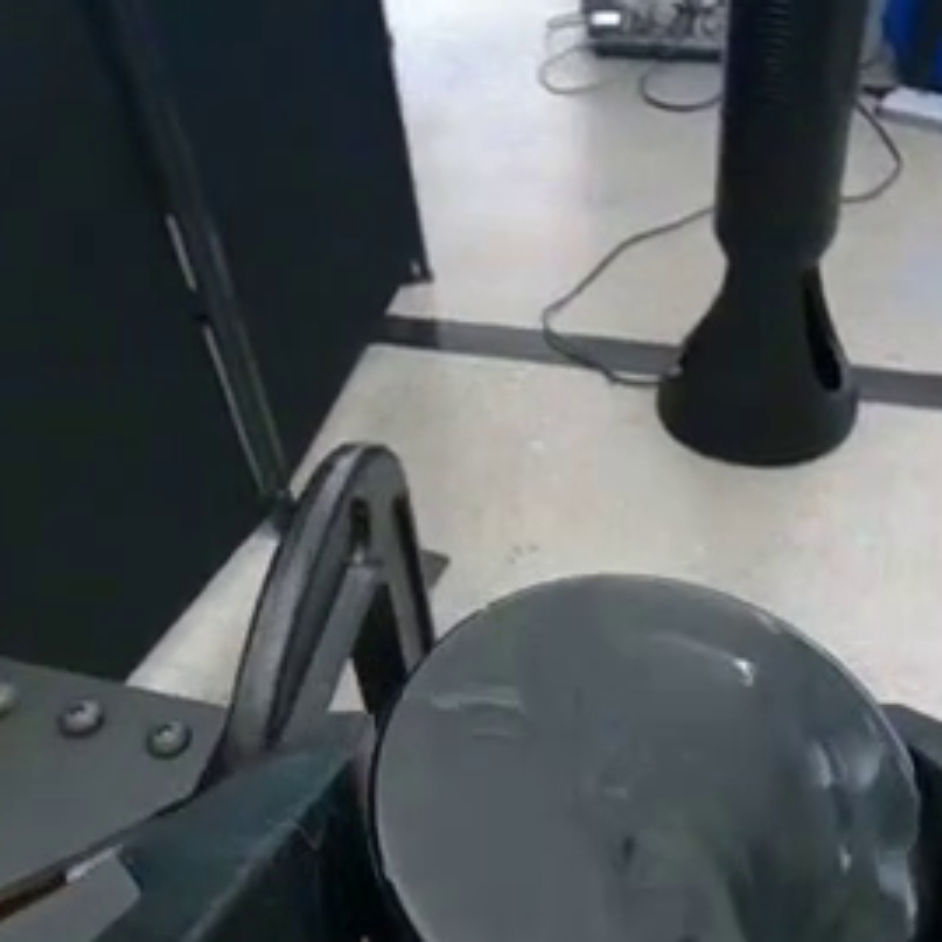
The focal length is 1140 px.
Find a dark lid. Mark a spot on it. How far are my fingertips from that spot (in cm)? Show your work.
Where the fingertips would meet: pixel (600, 769), depth ≈ 11.0 cm
Dark lid: pixel (646, 810), depth ≈ 8.9 cm
Forward = object depth - fingertip depth = 8.9 - 11.0 = -2.1 cm
Right of the fingertips ≈ 0.2 cm
Down from the fingertips ≈ 0.0 cm
Straight-line distance = sqrt(forward^2 + right^2 + down^2) = sqrt((-2.1)^2 + 0.2^2 + 0.0^2) = 2.1 cm
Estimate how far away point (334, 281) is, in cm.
142.2
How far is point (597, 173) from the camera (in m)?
1.770
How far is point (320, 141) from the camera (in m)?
1.324
